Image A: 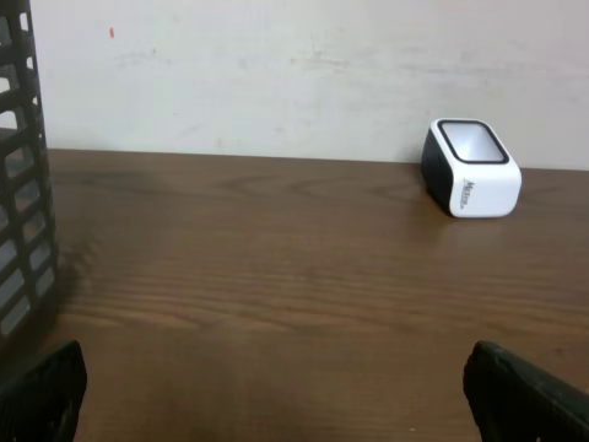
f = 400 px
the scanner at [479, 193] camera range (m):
0.470
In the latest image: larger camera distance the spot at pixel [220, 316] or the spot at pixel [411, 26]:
spot at pixel [411, 26]
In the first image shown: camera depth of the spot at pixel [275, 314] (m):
0.333
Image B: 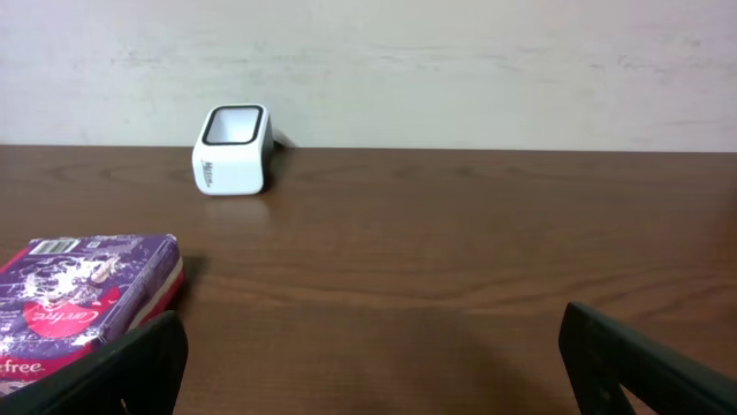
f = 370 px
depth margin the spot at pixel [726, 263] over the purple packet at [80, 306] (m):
0.109
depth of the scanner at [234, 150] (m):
0.464
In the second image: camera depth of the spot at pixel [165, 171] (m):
0.558
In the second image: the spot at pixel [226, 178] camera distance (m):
0.477
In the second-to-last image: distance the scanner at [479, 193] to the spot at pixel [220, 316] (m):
0.329
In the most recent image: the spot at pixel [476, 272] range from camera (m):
0.357
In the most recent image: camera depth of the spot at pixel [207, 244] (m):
0.403
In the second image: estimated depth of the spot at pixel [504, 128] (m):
0.588
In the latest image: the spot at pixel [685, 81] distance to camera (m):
0.535
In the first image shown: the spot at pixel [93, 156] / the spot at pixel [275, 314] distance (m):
0.386
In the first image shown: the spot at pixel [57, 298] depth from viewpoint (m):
0.320
